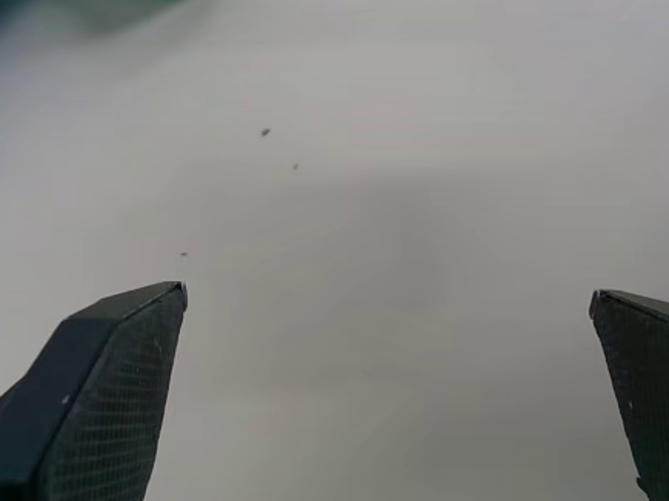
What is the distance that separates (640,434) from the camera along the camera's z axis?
8.6 cm

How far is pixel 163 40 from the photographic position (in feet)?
0.632

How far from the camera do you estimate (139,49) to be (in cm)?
19.0

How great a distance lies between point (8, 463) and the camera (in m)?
0.057

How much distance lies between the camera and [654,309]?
8.2 centimetres

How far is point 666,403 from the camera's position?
0.256 ft

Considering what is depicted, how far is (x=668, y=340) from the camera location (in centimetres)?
7.7

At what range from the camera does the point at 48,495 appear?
5.7 centimetres

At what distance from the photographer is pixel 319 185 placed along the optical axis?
0.170 meters
